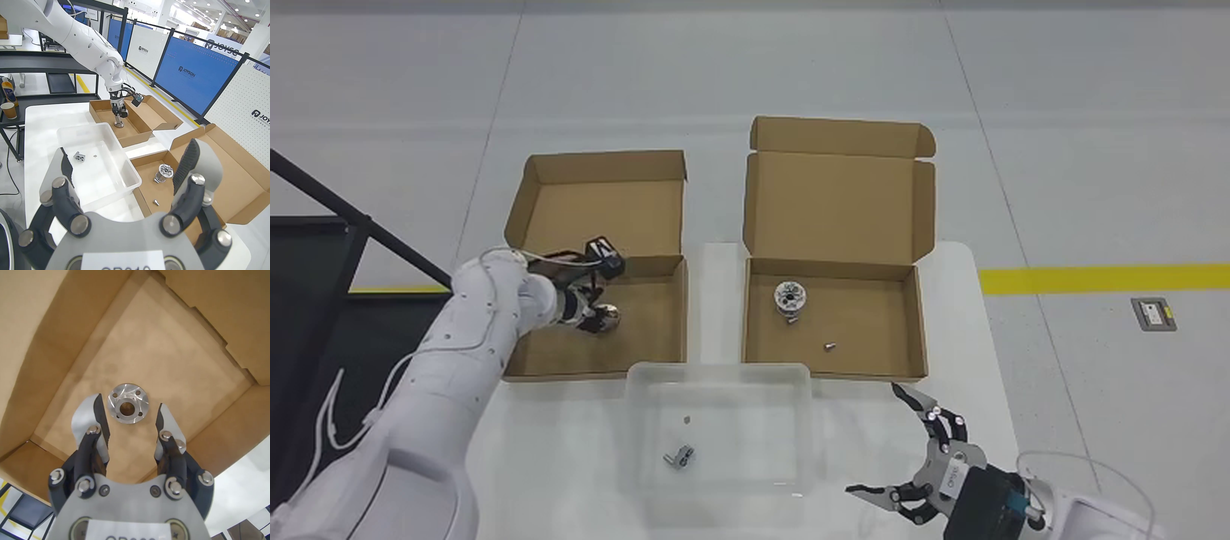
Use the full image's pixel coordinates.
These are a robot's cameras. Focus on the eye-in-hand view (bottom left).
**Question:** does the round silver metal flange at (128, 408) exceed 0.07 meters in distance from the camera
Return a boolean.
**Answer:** true

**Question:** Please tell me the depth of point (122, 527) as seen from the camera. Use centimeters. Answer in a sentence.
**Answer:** Point (122, 527) has a depth from the camera of 4.7 centimeters.

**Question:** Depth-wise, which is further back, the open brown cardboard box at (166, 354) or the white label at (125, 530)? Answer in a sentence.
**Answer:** Between the white label at (125, 530) and the open brown cardboard box at (166, 354), the one that lies farther from the camera is the open brown cardboard box.

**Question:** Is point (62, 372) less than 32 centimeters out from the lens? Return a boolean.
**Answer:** true

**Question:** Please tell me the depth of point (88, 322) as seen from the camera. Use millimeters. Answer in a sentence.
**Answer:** In this image, the depth of point (88, 322) is roughly 116 millimeters.

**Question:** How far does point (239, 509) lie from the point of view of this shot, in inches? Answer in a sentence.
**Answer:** Along the camera's viewing axis, point (239, 509) is 10.8 inches out.

